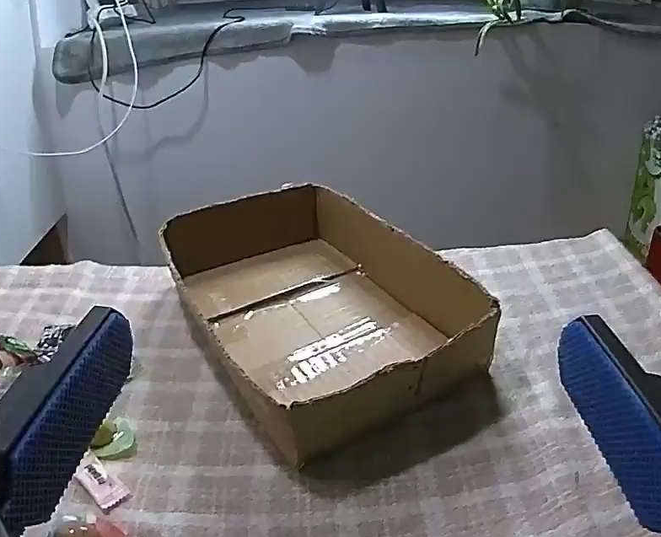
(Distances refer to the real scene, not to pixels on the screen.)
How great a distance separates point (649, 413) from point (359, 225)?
15.55 inches

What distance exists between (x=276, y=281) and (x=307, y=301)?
41mm

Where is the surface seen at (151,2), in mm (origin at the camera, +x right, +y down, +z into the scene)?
(-541, -764, 1320)

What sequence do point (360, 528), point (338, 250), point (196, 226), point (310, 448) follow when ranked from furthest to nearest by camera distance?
point (338, 250) > point (196, 226) > point (310, 448) > point (360, 528)

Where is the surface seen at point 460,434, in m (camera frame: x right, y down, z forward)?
(0.081, 0.109, 0.315)

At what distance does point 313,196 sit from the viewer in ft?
1.68

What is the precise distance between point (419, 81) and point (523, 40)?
0.19 m

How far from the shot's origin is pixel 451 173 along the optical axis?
0.86 metres

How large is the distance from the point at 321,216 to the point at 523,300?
0.692 ft

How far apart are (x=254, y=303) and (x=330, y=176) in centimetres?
46.7

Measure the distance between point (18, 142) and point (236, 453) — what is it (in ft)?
2.25

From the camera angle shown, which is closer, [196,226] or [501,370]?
[501,370]

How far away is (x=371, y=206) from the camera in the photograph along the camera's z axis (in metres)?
0.89

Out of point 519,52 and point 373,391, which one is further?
point 519,52

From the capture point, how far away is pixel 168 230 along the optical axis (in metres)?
0.45

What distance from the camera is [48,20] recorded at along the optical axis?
746mm

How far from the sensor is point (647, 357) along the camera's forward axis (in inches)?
13.61

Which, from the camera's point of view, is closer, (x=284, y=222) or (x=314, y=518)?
(x=314, y=518)

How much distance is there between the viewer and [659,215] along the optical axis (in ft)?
2.67

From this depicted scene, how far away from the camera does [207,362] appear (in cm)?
38.4

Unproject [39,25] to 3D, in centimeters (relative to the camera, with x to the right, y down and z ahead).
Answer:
(-51.0, -39.2, 72.0)

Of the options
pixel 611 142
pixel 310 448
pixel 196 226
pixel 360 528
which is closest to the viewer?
pixel 360 528

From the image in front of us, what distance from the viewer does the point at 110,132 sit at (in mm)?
821
